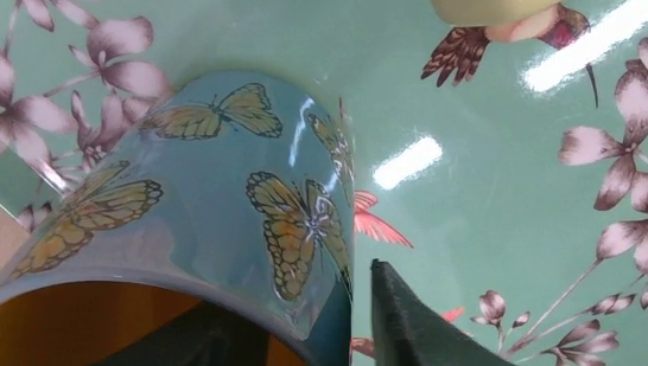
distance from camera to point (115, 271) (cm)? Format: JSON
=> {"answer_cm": 8.9}
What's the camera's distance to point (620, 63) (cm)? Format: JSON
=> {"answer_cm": 17.8}
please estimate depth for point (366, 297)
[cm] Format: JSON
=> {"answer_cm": 24.2}
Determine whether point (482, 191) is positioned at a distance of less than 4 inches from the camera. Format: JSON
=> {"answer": false}
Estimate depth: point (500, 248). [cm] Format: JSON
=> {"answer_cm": 22.3}
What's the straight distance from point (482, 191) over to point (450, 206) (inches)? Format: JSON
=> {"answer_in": 0.6}
